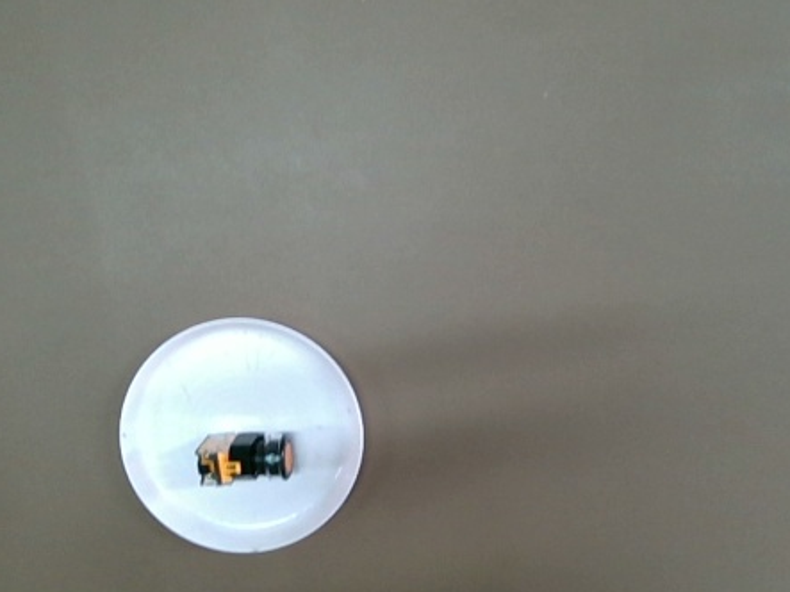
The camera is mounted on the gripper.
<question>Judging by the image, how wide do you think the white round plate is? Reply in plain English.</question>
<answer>Just about 18.4 centimetres.</answer>
